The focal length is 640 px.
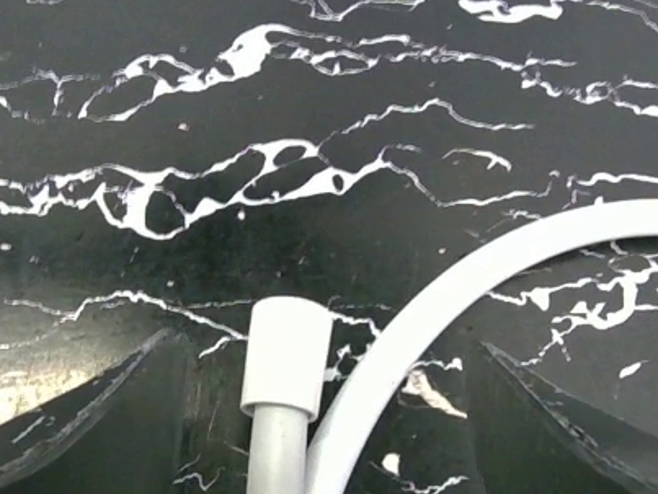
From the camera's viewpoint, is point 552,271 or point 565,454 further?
point 552,271

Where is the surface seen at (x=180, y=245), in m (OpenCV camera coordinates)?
(-0.047, 0.000, 0.203)

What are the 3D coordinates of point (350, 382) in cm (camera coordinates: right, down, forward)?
(0.6, 4.0, 18.6)

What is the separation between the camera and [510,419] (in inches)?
4.02

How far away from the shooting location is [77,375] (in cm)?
17.8

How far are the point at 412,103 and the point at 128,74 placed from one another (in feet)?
0.351

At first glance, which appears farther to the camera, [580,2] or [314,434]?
[580,2]

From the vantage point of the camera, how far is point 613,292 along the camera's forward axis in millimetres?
235

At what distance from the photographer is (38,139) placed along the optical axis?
0.209 metres

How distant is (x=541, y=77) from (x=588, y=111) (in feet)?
0.082

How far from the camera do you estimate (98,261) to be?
0.194 m

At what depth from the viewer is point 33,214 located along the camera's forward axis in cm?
19.6

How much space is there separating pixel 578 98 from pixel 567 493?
235mm

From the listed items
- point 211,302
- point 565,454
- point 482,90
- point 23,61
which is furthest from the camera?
point 482,90

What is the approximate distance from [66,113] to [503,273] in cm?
15.7

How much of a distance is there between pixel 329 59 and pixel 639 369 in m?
0.163

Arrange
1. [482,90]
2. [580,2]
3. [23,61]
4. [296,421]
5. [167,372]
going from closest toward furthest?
[167,372]
[296,421]
[23,61]
[482,90]
[580,2]

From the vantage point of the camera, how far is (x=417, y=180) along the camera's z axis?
23.7 cm

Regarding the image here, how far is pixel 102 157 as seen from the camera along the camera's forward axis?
21.1 cm

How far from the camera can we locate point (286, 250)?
0.693 feet

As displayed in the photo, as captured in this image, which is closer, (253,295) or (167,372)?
(167,372)

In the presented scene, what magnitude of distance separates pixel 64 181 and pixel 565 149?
191mm

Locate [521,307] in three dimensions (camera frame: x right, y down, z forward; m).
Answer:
(0.067, 0.021, 0.223)
